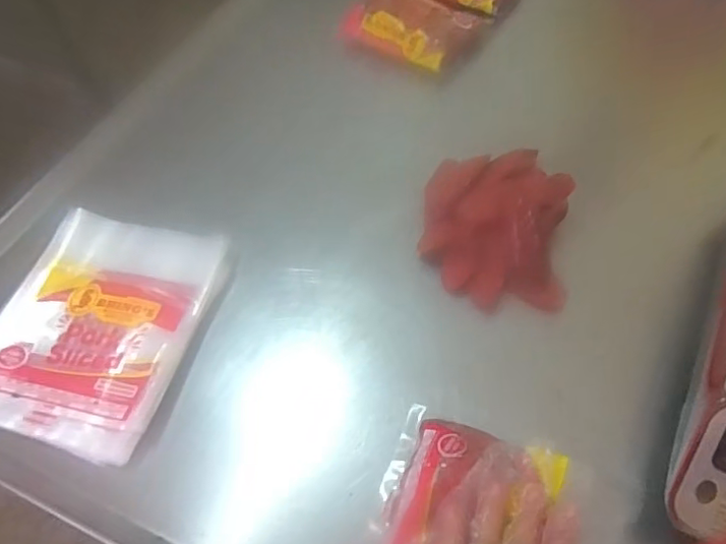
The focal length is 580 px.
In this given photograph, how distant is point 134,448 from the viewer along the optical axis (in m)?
0.451

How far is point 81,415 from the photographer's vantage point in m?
0.465

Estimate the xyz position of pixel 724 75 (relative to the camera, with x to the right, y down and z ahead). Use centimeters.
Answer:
(67.5, -36.5, 102.4)

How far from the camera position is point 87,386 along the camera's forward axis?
479 mm

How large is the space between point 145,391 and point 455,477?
0.252m

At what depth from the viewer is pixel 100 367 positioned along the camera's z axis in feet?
1.601

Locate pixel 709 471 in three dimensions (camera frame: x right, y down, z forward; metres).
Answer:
(0.212, 0.122, 0.321)

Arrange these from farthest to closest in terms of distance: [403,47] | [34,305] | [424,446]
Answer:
[403,47] > [34,305] > [424,446]

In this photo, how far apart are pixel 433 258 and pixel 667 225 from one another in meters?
0.866

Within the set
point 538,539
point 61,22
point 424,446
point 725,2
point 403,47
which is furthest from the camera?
point 61,22

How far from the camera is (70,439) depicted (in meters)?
0.453

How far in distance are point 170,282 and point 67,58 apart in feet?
6.899

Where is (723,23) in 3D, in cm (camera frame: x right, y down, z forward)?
(64.0, -43.9, 98.0)

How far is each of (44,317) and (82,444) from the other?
4.95 inches

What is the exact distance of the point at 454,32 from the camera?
649 mm

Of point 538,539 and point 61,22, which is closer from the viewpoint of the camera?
point 538,539

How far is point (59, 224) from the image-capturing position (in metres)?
0.569

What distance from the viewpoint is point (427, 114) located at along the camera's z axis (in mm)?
650

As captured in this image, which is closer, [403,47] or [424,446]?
[424,446]

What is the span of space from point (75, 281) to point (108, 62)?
212.4 cm

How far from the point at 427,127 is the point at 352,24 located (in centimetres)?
14.1

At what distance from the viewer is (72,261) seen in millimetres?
546
